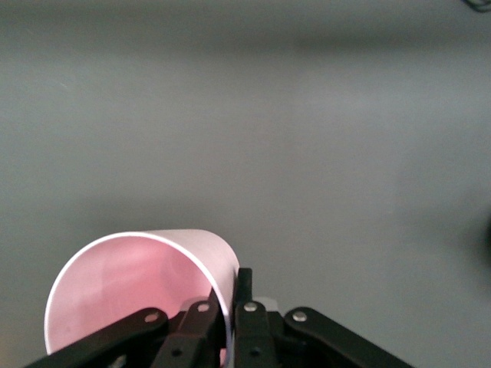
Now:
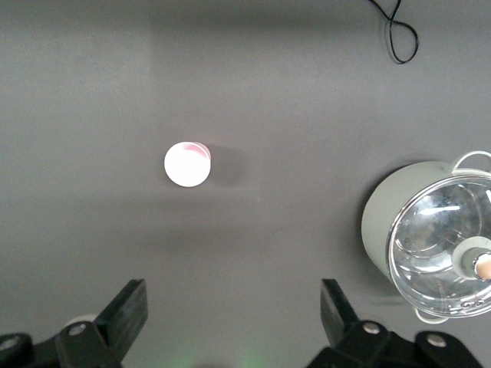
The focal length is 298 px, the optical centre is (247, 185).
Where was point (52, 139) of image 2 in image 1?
[194, 155]
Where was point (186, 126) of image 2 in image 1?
[325, 141]
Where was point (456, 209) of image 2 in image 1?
out of view
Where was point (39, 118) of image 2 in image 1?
[183, 135]
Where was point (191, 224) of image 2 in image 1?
[324, 236]
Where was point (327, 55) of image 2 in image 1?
[469, 69]
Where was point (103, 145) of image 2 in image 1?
[243, 160]
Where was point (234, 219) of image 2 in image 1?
[367, 231]
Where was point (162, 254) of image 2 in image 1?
[293, 266]
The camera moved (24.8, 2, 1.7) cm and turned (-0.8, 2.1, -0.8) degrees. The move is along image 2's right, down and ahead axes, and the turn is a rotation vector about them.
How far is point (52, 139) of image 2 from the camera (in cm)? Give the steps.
Same point in image 1: (194, 155)
Lens distortion: small
Corrected for the turn = (194, 155) rotated by (0.8, -2.1, 0.8) degrees = (183, 150)
Parallax in x = 183 − 52 = 131 px
Pixels from centre = 183 − 247 = -64 px
Depth = (focal length × move right − pixels from centre × move ahead) ÷ parallax = (298 × 24.8 − (-64) × 1.7) ÷ 131 = (7390.4 − (-108.8)) ÷ 131 = 7499.2 ÷ 131 = 57.2 cm
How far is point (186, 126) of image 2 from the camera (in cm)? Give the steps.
Same point in image 1: (325, 141)
Lens distortion: small
Corrected for the turn = (325, 141) rotated by (0.8, -2.1, 0.8) degrees = (314, 138)
Parallax in x = 314 − 186 = 128 px
Pixels from centre = 314 − 247 = 67 px
Depth = (focal length × move right − pixels from centre × move ahead) ÷ parallax = (298 × 24.8 − 67 × 1.7) ÷ 128 = (7390.4 − 113.9) ÷ 128 = 7276.5 ÷ 128 = 56.8 cm
